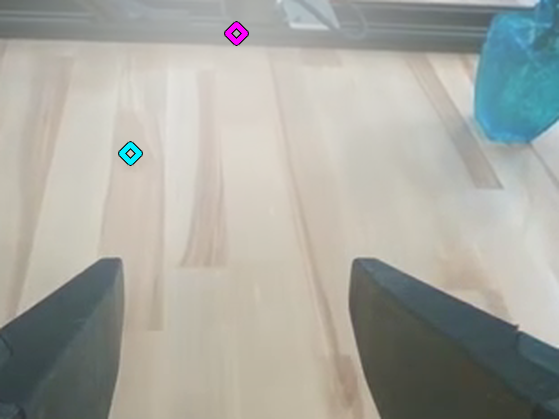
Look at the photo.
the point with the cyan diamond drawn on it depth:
44.6 centimetres
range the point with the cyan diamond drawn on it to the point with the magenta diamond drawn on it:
19.7 centimetres
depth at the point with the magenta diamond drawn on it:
57.3 centimetres
